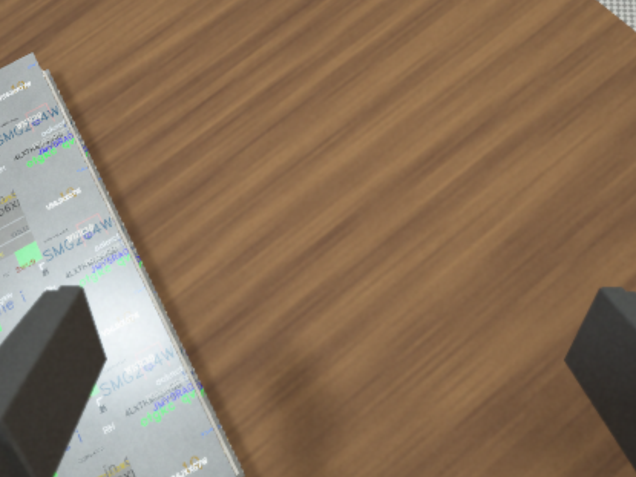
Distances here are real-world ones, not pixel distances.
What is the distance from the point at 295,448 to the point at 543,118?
0.539 ft

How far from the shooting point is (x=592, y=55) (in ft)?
0.67

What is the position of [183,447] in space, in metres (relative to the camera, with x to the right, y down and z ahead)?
(-0.046, 0.071, 0.149)

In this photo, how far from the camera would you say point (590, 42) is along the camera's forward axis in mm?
206

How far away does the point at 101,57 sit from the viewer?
0.21 m

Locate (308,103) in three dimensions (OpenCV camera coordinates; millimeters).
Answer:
(-5, -58, 201)

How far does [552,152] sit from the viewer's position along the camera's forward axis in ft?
0.63

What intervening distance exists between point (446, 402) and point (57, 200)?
0.17 m

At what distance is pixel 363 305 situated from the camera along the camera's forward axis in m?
0.17

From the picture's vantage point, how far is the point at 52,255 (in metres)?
0.17

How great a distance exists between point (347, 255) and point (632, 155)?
12.0 cm

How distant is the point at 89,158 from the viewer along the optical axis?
195mm

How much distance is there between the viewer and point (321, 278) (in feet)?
0.58

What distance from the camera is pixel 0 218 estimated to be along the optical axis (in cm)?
17.5

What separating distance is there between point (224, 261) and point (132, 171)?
2.29 inches

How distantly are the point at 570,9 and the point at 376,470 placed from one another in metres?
0.21

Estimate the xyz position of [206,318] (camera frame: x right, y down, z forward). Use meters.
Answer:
(-0.044, 0.031, 0.174)
